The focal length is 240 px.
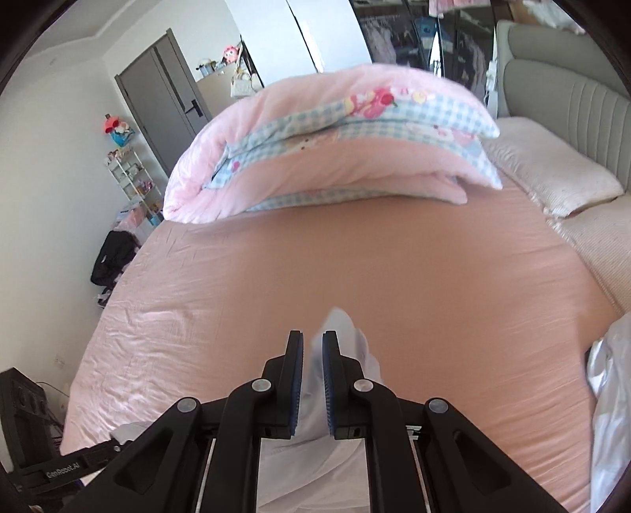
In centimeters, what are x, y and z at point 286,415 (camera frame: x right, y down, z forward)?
(-1.0, 4.7, 7.2)

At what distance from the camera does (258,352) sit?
0.40 m

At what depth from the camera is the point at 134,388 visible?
1.335 ft

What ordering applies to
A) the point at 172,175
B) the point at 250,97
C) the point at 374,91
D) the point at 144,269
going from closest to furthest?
the point at 374,91 < the point at 250,97 < the point at 172,175 < the point at 144,269

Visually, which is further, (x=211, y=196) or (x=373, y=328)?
(x=211, y=196)

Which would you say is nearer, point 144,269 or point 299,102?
point 299,102

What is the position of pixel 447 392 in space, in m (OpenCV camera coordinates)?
(0.176, 0.157, 0.263)

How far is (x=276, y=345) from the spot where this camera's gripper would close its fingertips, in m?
0.29

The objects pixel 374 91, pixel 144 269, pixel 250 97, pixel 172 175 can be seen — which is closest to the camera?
pixel 374 91

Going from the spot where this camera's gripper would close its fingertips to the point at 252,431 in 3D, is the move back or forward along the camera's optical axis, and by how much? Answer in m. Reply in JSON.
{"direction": "back", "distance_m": 0.068}

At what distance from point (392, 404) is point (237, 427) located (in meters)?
0.05

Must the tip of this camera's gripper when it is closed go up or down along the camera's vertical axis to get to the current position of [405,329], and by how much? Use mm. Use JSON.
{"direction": "down", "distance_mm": 48}

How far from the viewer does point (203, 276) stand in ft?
1.98

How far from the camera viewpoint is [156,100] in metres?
1.50

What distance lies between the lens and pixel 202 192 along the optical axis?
0.60 m

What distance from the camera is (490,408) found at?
0.727 feet

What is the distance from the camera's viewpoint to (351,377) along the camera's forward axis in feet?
0.29

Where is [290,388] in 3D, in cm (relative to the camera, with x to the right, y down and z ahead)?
(-0.9, 4.2, 8.2)

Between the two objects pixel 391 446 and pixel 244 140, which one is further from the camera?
pixel 244 140

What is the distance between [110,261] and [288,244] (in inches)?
67.52

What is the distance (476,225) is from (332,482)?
0.53m

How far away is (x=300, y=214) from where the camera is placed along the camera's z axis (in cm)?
65.1

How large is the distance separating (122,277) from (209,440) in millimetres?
1080

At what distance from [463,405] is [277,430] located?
0.964ft

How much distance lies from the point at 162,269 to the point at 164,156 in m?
2.00

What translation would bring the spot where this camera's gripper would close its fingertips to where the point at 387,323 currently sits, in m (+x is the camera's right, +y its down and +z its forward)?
(0.111, 0.041, 0.234)

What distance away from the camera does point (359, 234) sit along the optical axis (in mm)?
523
